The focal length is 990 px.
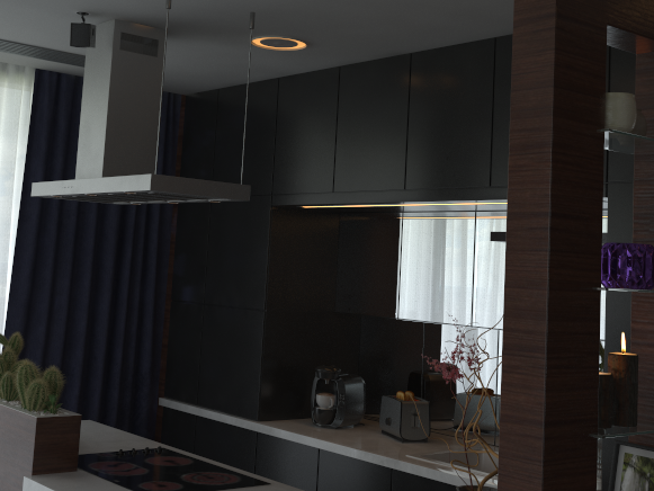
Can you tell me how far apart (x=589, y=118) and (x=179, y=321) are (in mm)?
4091

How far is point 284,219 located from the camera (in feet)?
17.3

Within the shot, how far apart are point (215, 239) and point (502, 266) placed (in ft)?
5.71

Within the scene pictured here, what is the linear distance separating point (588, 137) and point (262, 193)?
3352mm

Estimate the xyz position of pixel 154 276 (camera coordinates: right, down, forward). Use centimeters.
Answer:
(-101, 18, 587)

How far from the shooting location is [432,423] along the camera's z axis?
16.9ft

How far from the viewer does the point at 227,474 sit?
151 inches

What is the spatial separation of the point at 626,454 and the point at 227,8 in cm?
235

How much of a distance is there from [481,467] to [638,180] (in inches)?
105

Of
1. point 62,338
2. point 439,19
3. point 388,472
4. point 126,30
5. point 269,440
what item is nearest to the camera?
point 439,19

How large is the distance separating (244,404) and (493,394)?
4.26 feet

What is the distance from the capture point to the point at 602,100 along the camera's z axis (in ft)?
6.78

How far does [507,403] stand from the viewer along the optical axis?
6.60ft

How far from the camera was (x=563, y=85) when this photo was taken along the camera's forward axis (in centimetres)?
198

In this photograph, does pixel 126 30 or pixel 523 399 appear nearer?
pixel 523 399

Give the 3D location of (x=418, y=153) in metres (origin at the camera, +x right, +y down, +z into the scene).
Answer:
(0.40, -0.41, 4.39)

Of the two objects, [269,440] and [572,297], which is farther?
[269,440]

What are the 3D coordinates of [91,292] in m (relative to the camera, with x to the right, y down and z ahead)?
(-1.34, 0.26, 5.70)

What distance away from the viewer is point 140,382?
19.3ft

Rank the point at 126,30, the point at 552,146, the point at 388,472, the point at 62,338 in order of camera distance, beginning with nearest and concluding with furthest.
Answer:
the point at 552,146
the point at 126,30
the point at 388,472
the point at 62,338

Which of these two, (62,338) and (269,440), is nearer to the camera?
(269,440)

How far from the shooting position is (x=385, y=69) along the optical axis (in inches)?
181

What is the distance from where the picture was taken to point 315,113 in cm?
496
